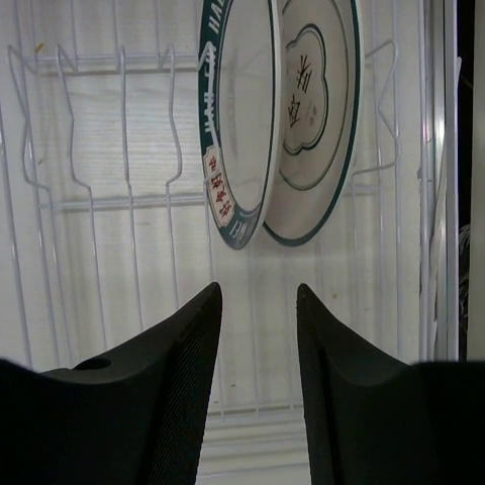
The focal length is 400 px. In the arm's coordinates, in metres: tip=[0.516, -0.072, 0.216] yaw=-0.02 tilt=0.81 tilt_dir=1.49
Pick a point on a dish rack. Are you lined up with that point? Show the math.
Dish rack: pixel (81, 211)
Where the gripper would land, going straight down: (254, 249)
Gap right in the picture ≈ -0.147 m
Gap up in the picture ≈ 0.032 m
Picture right, in the arm's axes = (cos(yaw), sin(yaw)) = (cos(-0.02), sin(-0.02)) = (1.000, -0.020)
Picture up, in the arm's axes = (-sin(yaw), cos(yaw)) = (0.020, 1.000)
Move = gap right × picture right + gap up × picture up = -0.147 × (1.000, -0.020) + 0.032 × (0.020, 1.000) = (-0.146, 0.035) m
New position = tip + move = (0.516, -0.072) + (-0.146, 0.035) = (0.370, -0.037) m
Length of the move = √((-0.146)² + 0.035²) = 0.150 m
Lined up (within 0.02 m)? 0.150 ≥ 0.02, so no
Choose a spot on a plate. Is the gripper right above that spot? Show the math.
Plate: pixel (231, 27)
Where the gripper would land, going straight down: (254, 249)
Gap right in the picture ≈ -0.016 m
Gap up in the picture ≈ 0.149 m
Picture right, in the arm's axes = (cos(yaw), sin(yaw)) = (cos(-0.02), sin(-0.02)) = (1.000, -0.020)
Picture up, in the arm's axes = (-sin(yaw), cos(yaw)) = (0.020, 1.000)
Move = gap right × picture right + gap up × picture up = -0.016 × (1.000, -0.020) + 0.149 × (0.020, 1.000) = (-0.013, 0.149) m
New position = tip + move = (0.516, -0.072) + (-0.013, 0.149) = (0.503, 0.077) m
Length of the move = √((-0.013)² + 0.149²) = 0.150 m
Lined up (within 0.02 m)? 0.150 ≥ 0.02, so no
